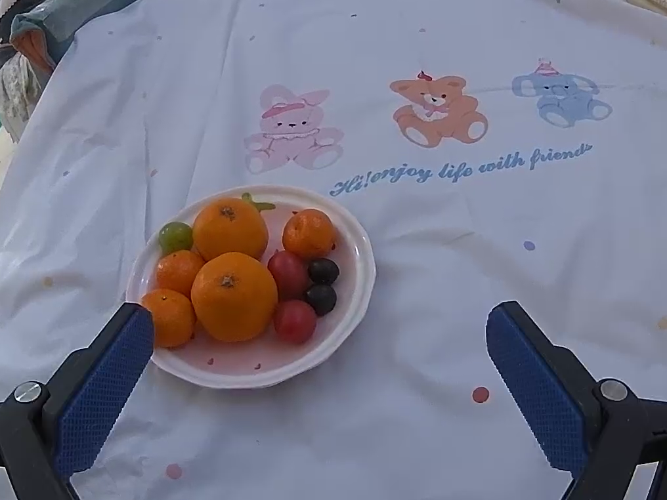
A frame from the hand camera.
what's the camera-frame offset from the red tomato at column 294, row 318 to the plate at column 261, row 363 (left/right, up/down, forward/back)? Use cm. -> 2.3 left, 3.1 down and 0.9 back
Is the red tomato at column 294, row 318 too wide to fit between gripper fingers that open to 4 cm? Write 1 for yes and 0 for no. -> 0
